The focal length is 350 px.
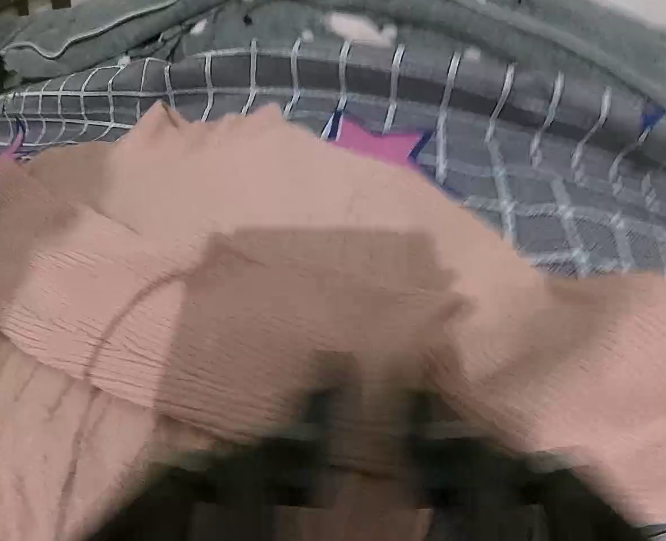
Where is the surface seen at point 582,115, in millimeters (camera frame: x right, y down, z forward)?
(190, -124, 203)

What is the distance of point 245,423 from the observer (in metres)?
0.111

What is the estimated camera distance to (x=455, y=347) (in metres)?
0.117

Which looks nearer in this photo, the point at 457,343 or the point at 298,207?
the point at 457,343

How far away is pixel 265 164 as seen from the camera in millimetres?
207

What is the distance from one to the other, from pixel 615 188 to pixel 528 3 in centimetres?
20.2

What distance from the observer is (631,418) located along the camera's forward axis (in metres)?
0.080

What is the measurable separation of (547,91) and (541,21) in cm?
9.2

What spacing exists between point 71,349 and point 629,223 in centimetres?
33.3

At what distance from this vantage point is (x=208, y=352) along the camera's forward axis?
125 millimetres

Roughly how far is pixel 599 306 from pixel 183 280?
174 millimetres

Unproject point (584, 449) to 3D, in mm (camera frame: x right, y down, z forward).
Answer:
(81, 59, 82)

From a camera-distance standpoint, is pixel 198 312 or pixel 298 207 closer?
pixel 198 312

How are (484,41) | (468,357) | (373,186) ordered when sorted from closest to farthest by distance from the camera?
(468,357)
(373,186)
(484,41)

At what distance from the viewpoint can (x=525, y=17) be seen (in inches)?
8.55

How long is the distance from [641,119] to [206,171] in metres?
0.329

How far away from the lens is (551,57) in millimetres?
209

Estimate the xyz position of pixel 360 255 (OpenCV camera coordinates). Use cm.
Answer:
(1.3, -0.7, 16.7)

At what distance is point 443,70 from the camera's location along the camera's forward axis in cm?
22.6

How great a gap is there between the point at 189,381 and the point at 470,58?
11.21 inches

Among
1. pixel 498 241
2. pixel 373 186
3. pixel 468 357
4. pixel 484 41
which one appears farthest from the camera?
pixel 484 41

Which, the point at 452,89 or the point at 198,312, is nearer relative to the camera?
the point at 198,312

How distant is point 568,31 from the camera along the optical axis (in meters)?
0.209
